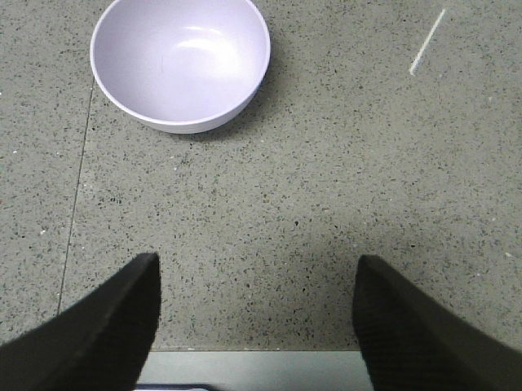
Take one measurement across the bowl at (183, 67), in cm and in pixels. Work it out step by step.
True size ≈ 12.7 cm
Edge pixels: (91, 67), (267, 67)
Size in pixels = 267 − 91 = 176 px
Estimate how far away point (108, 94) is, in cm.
28.8
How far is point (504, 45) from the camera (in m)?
0.379
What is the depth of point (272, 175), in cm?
33.0
